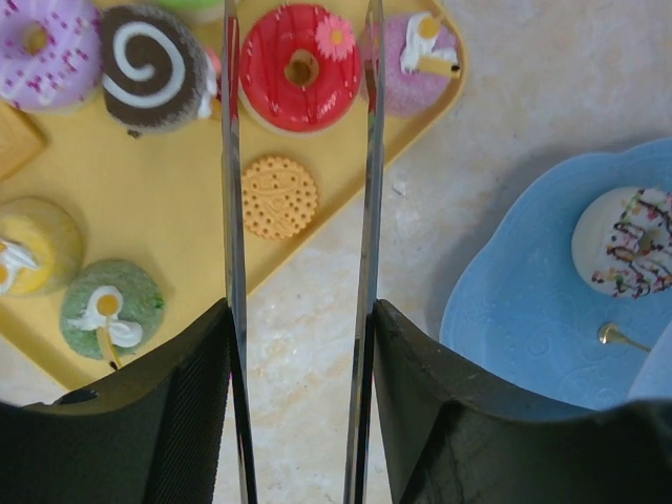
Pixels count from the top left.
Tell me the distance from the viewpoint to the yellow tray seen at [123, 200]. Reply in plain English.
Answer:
About 25.1 centimetres from the camera.
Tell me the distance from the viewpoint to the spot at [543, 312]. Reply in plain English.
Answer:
About 31.6 centimetres from the camera.
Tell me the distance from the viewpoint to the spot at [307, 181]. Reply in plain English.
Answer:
About 25.8 centimetres from the camera.
